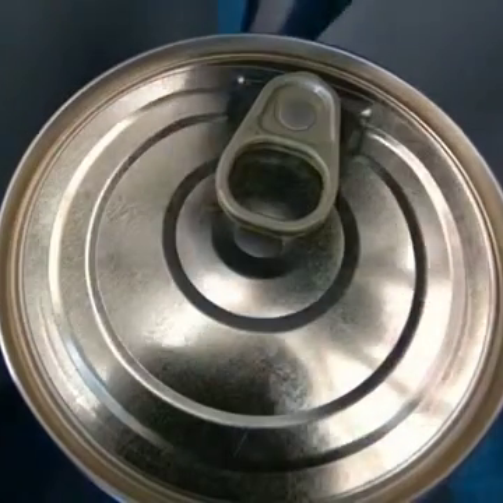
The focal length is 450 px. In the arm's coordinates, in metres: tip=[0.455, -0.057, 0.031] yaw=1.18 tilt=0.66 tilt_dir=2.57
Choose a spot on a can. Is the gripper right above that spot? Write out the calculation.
Can: pixel (259, 280)
Going straight down, the gripper lands at: (241, 335)
Error right in the image ~ -0.004 m
Error up in the image ~ 0.006 m
Image right, in the arm's axes = (cos(yaw), sin(yaw)) = (cos(1.18), sin(1.18)) = (0.381, 0.925)
Image up, in the arm's axes = (-sin(yaw), cos(yaw)) = (-0.925, 0.381)
Move = error right * image right + error up * image up = -0.004 * (0.381, 0.925) + 0.006 * (-0.925, 0.381) = (-0.007, -0.001) m
Goal = tip + move = (0.455, -0.057) + (-0.007, -0.001) = (0.448, -0.058) m
Length of the move = sqrt((-0.007)**2 + (-0.001)**2) = 0.007 m
Lined up (within 0.02 m)? 0.007 < 0.02, so yes
